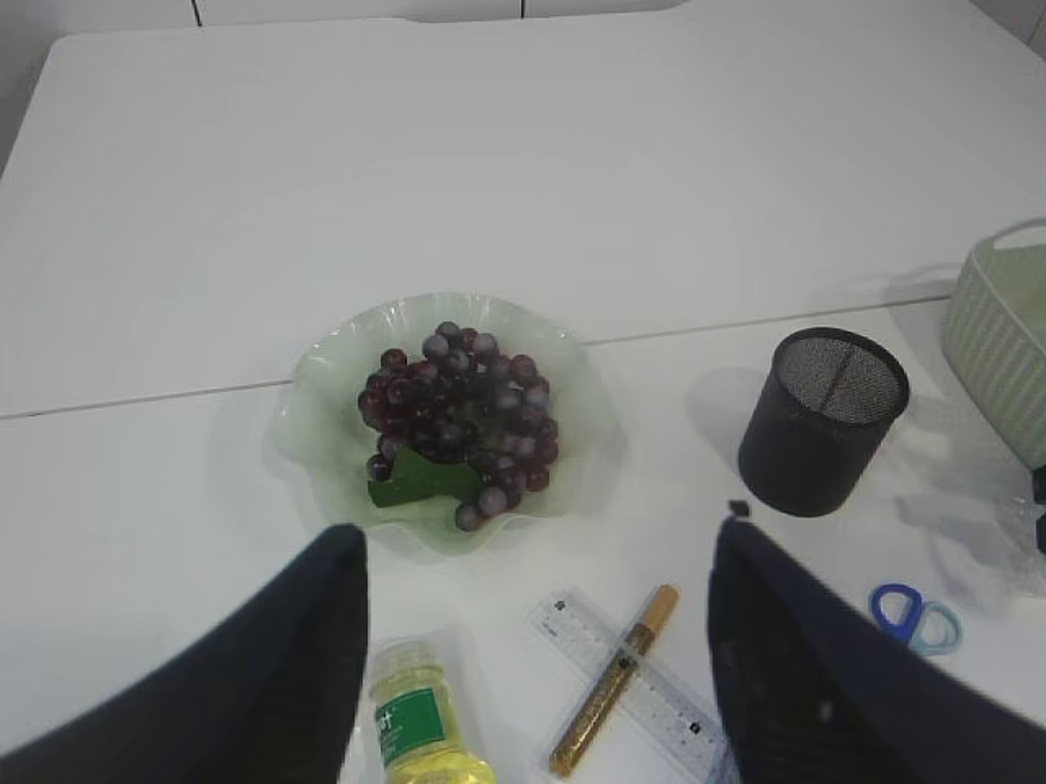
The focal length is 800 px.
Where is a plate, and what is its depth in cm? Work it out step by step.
Position in the image: (321, 433)
Edge pixels: (303, 468), (596, 369)
Apparent span = sqrt((596 - 303)**2 + (468 - 369)**2) = 309 px
True span ~ 20.8 cm
Distance = focal length * true span / apparent span = 800 * 20.8 / 309 = 53.9 cm
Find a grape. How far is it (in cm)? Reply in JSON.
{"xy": [492, 502], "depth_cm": 50.6}
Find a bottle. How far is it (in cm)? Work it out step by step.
Position in the image: (419, 734)
Edge pixels: (381, 745), (453, 710)
Apparent span = sqrt((453 - 381)**2 + (745 - 710)**2) = 80 px
True span ~ 3.9 cm
Distance = focal length * true span / apparent span = 800 * 3.9 / 80 = 39.0 cm
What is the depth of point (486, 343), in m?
0.570
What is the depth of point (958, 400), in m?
0.625
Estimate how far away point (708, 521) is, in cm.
54.6
